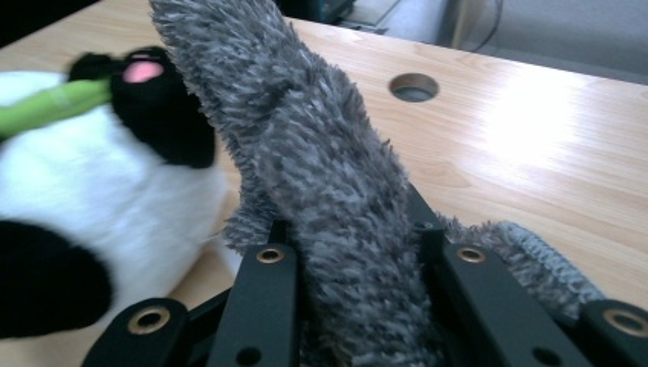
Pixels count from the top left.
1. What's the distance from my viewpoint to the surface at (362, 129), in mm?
90
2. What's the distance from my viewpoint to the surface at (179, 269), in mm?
201
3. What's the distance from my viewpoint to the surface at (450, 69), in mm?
349
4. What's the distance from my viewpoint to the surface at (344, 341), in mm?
69
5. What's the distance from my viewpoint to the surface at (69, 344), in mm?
202
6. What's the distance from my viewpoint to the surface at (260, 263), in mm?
70
